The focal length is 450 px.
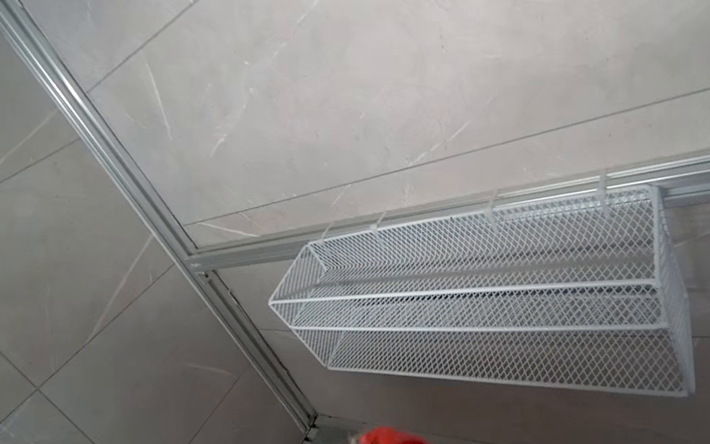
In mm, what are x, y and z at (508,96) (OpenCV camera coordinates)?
(141, -107, 401)

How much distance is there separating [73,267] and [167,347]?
20.0 cm

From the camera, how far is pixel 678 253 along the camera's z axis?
0.407 m

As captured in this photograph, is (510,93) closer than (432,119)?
Yes

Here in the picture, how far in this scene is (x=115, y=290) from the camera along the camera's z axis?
79.7cm

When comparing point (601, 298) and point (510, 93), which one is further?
point (510, 93)

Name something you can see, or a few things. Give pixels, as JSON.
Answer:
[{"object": "white wire shelf", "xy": [483, 316]}]

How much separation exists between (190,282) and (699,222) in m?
0.805

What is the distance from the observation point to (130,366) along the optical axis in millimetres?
800

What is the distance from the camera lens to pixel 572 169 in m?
0.410

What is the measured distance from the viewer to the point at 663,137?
354 mm

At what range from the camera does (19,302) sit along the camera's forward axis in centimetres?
70.6

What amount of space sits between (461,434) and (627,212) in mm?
532

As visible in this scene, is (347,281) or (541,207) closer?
(541,207)

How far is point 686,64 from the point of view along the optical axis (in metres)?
0.318

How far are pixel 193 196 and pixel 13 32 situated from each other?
1.108 feet

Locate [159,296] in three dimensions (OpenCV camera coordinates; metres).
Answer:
(-0.344, 0.123, 0.847)

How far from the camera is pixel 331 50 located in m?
0.468
